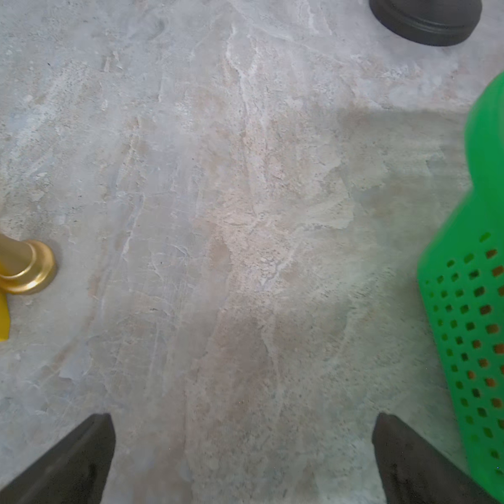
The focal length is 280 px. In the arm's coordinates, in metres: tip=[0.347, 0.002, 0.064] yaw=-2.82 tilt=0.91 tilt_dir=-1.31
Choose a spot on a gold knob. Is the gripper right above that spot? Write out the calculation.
Gold knob: pixel (24, 263)
Going straight down, the gripper lands at: (237, 417)
Offset right in the image ≈ -0.112 m
Offset up in the image ≈ 0.069 m
Image right, in the arm's axes = (cos(yaw), sin(yaw)) = (cos(-2.82), sin(-2.82)) = (-0.949, -0.316)
Image up, in the arm's axes = (-sin(yaw), cos(yaw)) = (0.316, -0.949)
Move = offset right × image right + offset up × image up = -0.112 × (-0.949, -0.316) + 0.069 × (0.316, -0.949) = (0.128, -0.030) m
Target = tip + move = (0.347, 0.002) + (0.128, -0.030) = (0.475, -0.028) m
Distance to move = √(0.128² + (-0.030)²) = 0.131 m
Lined up (within 0.02 m)? 0.131 ≥ 0.02, so no
